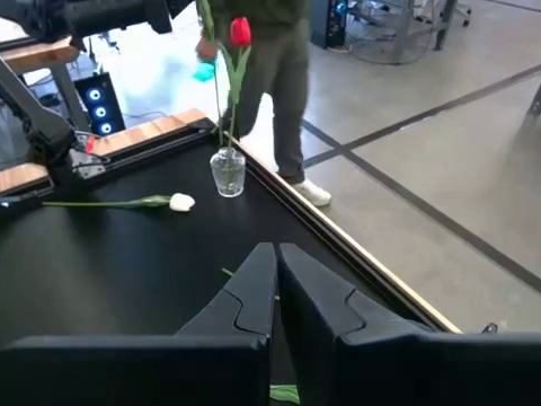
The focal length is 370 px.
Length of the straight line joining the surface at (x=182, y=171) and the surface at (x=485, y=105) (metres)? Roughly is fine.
2.6 m

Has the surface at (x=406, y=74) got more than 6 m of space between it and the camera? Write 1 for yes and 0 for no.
0

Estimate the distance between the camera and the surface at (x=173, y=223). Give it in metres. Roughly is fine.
0.7 m

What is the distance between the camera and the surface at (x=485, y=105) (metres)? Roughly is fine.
2.7 m

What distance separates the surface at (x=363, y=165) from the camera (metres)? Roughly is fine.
2.2 m

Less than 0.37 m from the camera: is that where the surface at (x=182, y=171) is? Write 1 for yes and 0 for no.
0

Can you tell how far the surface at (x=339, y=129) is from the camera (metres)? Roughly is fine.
2.5 m

